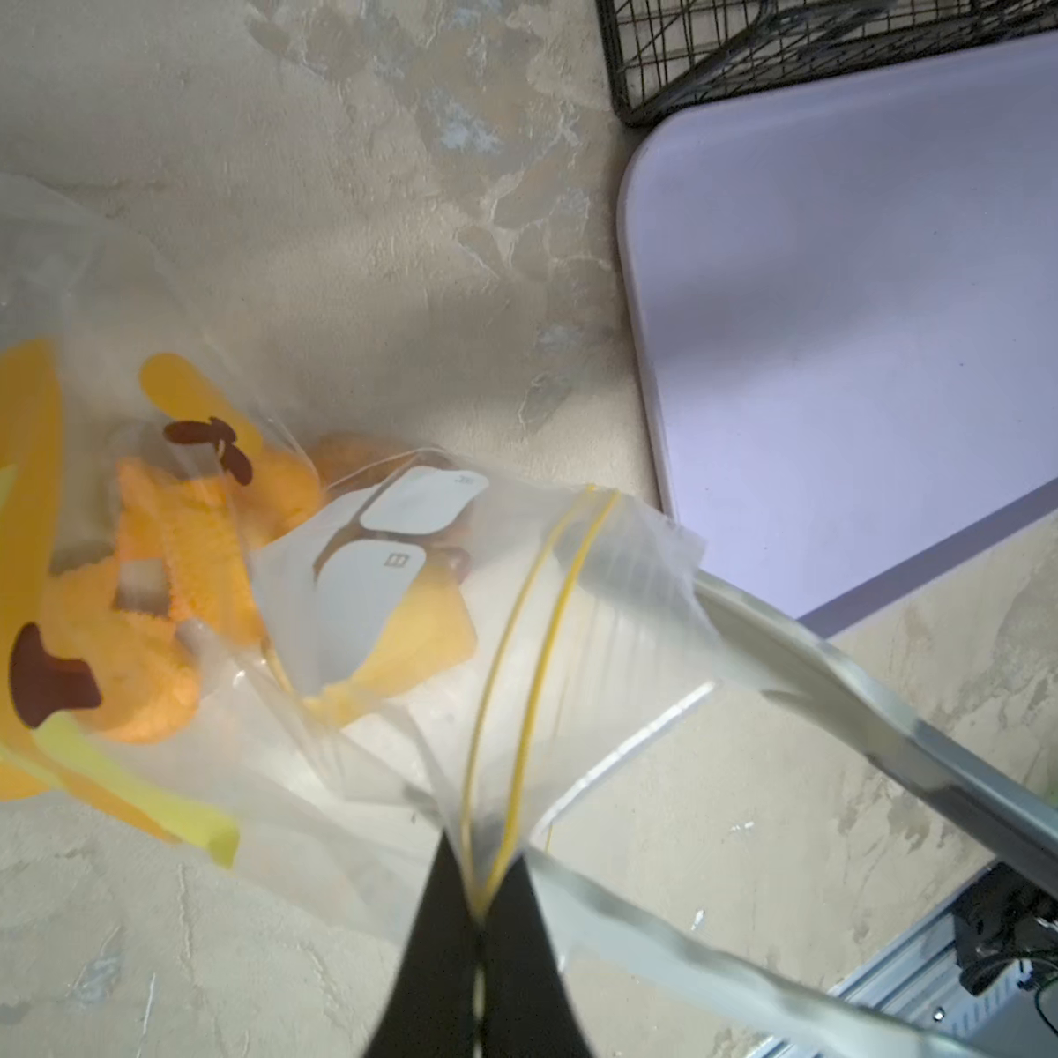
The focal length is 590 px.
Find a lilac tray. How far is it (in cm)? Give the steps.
Position in the image: (876, 233)
Endpoints: (855, 75), (958, 563)
Size in pixels = sqrt((958 - 855)**2 + (563 - 75)**2) = 499 px
Actual size ~ 22.7 cm
Depth = focal length * actual size / size in pixels = 590 * 22.7 / 499 = 26.8 cm
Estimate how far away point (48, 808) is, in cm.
18.5
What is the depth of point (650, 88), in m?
0.21
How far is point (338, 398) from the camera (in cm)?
19.4
